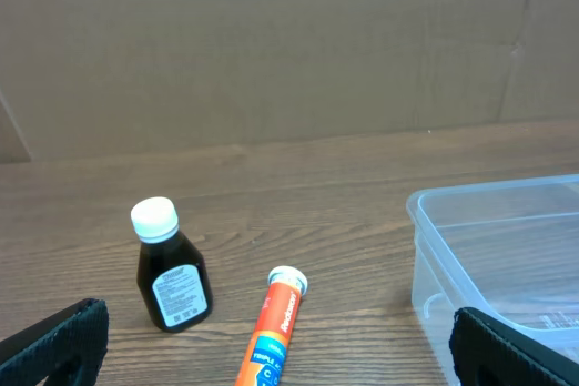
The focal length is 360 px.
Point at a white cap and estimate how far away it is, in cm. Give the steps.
Location: (155, 219)
Endpoints: (148, 198), (162, 240)
Size in pixels = √((162 - 148)² + (240 - 198)²) = 44 px
Actual size ≈ 3.2 cm
Distance = focal length · actual size / size in pixels = 360 · 3.2 / 44 = 26.2 cm
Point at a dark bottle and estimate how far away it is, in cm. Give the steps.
Location: (172, 276)
Endpoints: (138, 271), (200, 256)
Size in pixels = √((200 - 138)² + (271 - 256)²) = 64 px
Actual size ≈ 4.7 cm
Distance = focal length · actual size / size in pixels = 360 · 4.7 / 64 = 26.4 cm
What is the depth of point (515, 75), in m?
0.56
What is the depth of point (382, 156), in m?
0.54
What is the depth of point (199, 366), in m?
0.27
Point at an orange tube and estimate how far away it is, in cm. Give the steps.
Location: (266, 354)
Endpoints: (255, 326), (290, 337)
Size in pixels = √((290 - 255)² + (337 - 326)²) = 37 px
Actual size ≈ 2.6 cm
Distance = focal length · actual size / size in pixels = 360 · 2.6 / 37 = 25.3 cm
